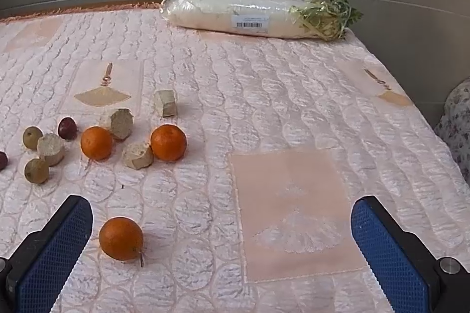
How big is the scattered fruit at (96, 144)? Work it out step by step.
Physical size ≈ 3.4 cm
Endpoints: (93, 161), (100, 126)
Size in the image = √((100 − 93)² + (161 − 126)²) = 36 px
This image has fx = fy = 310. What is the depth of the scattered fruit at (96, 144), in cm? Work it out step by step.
Distance from the camera = focal length × physical size ÷ size in the image = 310 × 3.4 ÷ 36 = 29.3 cm
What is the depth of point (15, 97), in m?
0.365
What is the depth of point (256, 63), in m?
0.440
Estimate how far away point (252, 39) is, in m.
0.497
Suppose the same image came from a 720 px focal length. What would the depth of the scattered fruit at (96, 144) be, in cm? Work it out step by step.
Distance from the camera = focal length × physical size ÷ size in the image = 720 × 3.4 ÷ 36 = 68.0 cm
